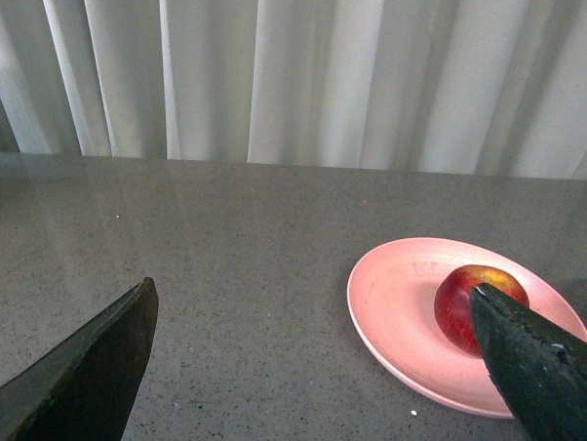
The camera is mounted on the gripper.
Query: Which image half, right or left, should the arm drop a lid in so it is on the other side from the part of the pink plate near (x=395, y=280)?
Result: left
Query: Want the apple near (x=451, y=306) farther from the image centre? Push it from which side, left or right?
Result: left
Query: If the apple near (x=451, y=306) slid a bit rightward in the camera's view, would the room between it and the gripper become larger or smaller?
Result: larger
